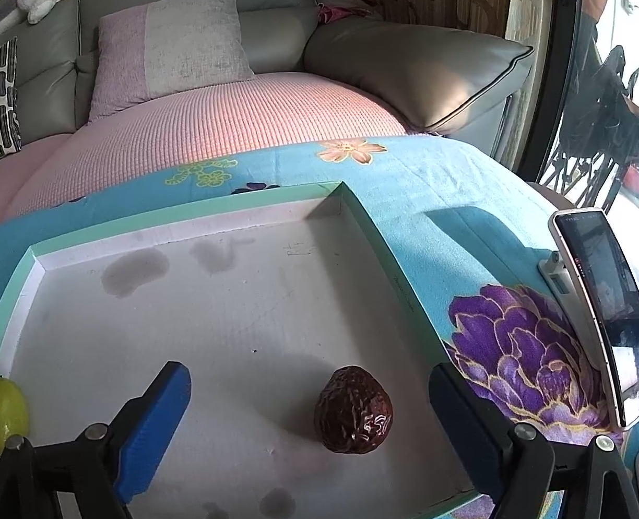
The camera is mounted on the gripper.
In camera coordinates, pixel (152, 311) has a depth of 0.189 meters.
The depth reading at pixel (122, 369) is 0.157 meters.
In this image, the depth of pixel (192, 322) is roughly 0.185 meters.
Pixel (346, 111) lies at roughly 0.470 meters from the camera.
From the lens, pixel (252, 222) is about 0.251 meters away.
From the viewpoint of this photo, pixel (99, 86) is 0.537 meters away.
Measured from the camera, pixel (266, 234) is 0.245 meters away.
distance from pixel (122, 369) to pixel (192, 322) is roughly 0.055 meters
